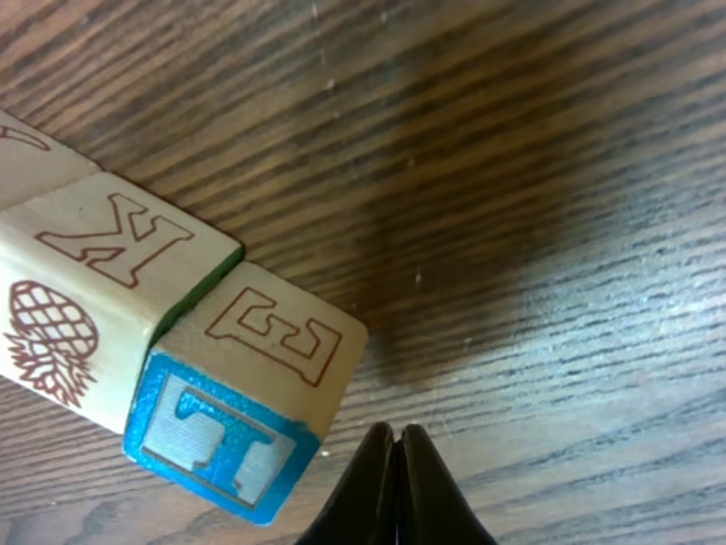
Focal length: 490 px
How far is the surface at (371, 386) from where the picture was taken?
Roughly 0.112 m

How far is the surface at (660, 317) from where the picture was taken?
Roughly 0.087 m

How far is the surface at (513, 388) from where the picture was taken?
Roughly 0.103 m

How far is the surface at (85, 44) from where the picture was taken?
Roughly 0.092 m

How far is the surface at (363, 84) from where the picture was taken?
Roughly 0.082 m

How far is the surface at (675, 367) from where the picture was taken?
Roughly 0.091 m

